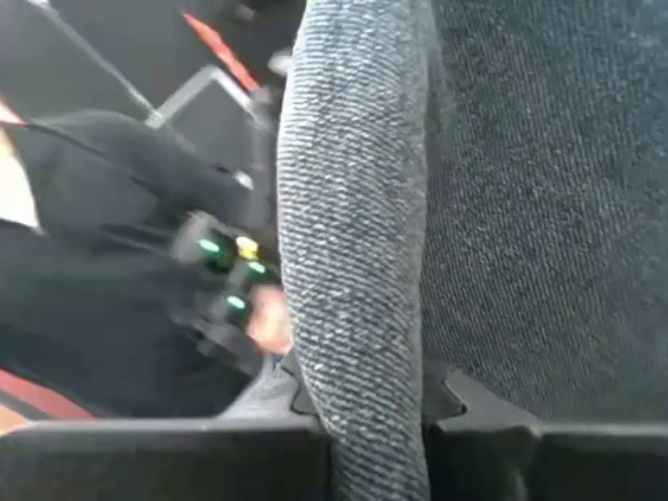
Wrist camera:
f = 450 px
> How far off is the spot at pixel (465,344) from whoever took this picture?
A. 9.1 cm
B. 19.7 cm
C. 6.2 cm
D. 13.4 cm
D
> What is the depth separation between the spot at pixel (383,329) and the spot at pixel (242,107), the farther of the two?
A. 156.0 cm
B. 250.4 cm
A
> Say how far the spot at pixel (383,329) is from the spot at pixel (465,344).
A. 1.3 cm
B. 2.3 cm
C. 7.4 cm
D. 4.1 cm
C
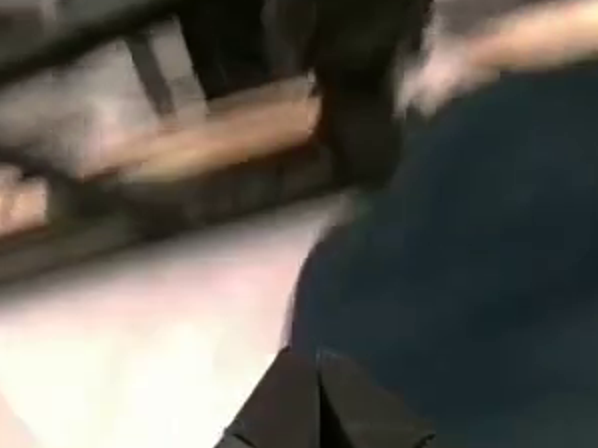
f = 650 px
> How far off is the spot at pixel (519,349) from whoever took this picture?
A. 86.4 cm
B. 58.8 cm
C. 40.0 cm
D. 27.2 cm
D
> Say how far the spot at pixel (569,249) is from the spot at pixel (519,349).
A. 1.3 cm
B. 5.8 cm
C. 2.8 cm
B
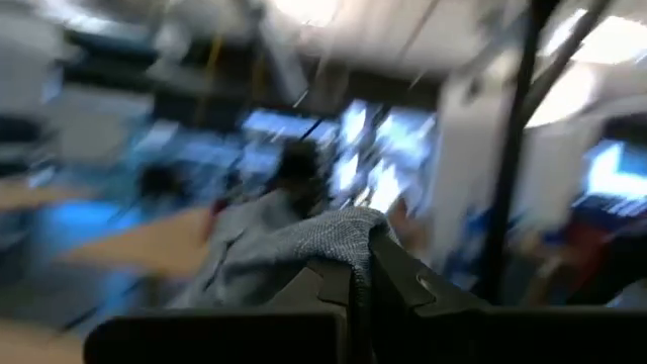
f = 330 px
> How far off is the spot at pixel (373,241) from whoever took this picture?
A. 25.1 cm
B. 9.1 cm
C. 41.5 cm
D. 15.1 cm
B
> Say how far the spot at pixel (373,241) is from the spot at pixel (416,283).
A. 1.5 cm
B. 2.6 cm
B
